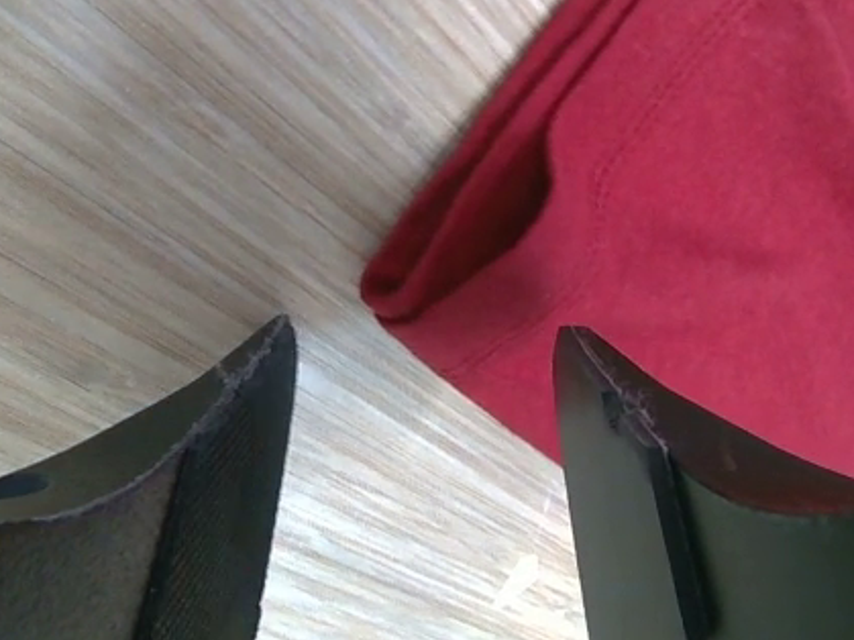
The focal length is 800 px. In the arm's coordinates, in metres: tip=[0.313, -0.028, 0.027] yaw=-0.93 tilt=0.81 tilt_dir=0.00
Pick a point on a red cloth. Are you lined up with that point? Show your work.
Red cloth: pixel (787, 157)
Where the gripper would land if it went straight down: (391, 320)
Error right in the picture ≈ 0.117 m
Error up in the picture ≈ 0.025 m
Picture right, in the arm's axes = (cos(yaw), sin(yaw)) = (cos(-0.93), sin(-0.93)) = (0.598, -0.802)
Picture up, in the arm's axes = (-sin(yaw), cos(yaw)) = (0.802, 0.598)
Move = error right · picture right + error up · picture up = 0.117 · (0.598, -0.802) + 0.025 · (0.802, 0.598) = (0.090, -0.079) m
New position = tip + move = (0.313, -0.028) + (0.090, -0.079) = (0.403, -0.107) m
Distance to move = √(0.090² + (-0.079)²) = 0.120 m
Lined up (within 0.02 m)? 0.120 ≥ 0.02, so no
